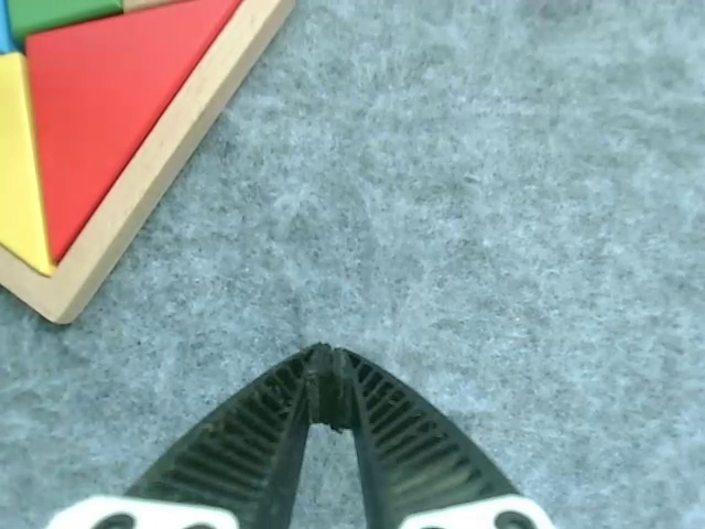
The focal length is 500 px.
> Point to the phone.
not found
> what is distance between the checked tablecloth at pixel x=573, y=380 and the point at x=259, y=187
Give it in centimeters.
not in the image
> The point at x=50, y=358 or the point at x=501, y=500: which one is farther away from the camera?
the point at x=50, y=358
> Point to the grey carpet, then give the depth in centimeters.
x=496, y=219, 14.2 cm
